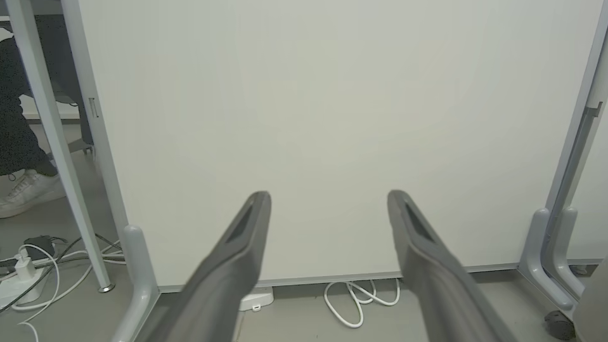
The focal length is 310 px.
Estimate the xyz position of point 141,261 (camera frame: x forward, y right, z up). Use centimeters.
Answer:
(71.8, -35.7, -20.1)

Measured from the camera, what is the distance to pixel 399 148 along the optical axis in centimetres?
63.7

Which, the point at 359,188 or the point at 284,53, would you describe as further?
the point at 359,188

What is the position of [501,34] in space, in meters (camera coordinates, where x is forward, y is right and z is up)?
(0.555, 0.376, 0.261)

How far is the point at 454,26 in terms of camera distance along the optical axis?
1.808 feet

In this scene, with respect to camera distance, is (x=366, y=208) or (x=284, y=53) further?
(x=366, y=208)

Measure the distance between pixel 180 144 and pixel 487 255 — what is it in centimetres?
76.6

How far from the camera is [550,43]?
22.03 inches

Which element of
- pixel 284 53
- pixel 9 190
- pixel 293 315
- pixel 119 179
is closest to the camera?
pixel 284 53

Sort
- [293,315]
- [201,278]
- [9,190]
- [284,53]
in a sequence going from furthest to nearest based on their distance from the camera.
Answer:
1. [9,190]
2. [293,315]
3. [284,53]
4. [201,278]

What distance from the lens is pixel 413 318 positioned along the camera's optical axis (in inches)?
28.13

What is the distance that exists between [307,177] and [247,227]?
56.8 cm

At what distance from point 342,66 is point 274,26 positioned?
13.8 cm

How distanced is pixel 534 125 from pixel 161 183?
0.80 m

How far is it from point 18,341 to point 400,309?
0.88 metres

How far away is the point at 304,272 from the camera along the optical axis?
0.75 m

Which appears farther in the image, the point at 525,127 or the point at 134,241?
the point at 134,241

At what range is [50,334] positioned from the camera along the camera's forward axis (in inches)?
28.93

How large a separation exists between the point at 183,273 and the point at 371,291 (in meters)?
0.47

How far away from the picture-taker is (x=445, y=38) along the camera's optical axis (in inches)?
21.96

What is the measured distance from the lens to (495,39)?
55.8 cm

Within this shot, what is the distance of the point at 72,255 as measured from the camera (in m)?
1.00

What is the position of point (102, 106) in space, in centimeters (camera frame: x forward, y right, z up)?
(60.5, -36.6, 11.7)
